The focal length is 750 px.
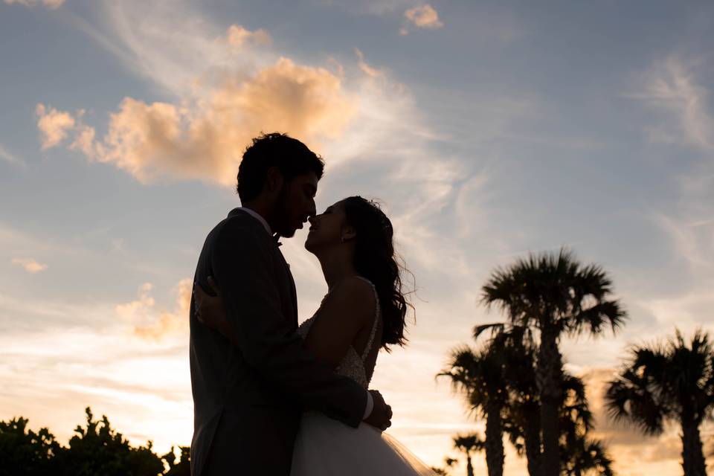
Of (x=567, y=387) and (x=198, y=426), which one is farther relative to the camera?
(x=567, y=387)

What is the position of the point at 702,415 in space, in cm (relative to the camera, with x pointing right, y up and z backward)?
(1079, -554, -2345)

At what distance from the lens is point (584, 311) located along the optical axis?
2473 cm

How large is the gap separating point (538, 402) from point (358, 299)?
25627mm

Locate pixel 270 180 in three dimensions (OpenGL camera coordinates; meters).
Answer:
(-0.43, 0.28, -3.69)

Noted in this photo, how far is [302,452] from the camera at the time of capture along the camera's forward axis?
330cm

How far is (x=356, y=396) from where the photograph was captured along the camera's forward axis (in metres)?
3.33

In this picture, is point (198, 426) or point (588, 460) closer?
point (198, 426)

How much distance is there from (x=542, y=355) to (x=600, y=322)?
220cm

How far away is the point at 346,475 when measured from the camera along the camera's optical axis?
3.29m

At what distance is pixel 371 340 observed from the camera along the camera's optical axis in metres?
3.79

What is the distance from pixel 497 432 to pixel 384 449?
1087 inches

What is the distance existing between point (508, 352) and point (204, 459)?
24232 mm

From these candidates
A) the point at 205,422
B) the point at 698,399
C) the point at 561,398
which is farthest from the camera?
the point at 561,398

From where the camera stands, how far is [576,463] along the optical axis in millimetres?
39750

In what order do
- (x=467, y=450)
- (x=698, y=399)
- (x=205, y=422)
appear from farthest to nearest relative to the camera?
(x=467, y=450)
(x=698, y=399)
(x=205, y=422)

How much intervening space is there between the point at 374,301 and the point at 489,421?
27053 millimetres

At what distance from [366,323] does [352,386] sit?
492mm

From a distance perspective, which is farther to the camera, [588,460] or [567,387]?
[588,460]

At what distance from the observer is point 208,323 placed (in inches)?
128

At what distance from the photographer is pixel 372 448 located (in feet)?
11.1

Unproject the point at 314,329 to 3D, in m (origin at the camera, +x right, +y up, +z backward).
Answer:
(-0.20, -0.43, -3.54)

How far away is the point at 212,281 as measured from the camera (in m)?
3.34
